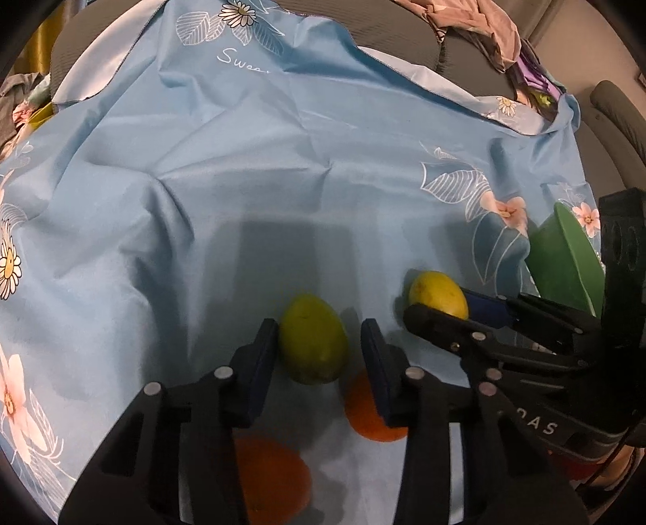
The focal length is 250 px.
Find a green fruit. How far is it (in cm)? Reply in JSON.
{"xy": [313, 338], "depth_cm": 10.1}
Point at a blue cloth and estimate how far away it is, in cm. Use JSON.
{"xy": [171, 210], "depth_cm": 11.8}
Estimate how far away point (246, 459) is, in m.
0.068
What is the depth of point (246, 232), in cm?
14.7
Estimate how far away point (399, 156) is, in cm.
18.7
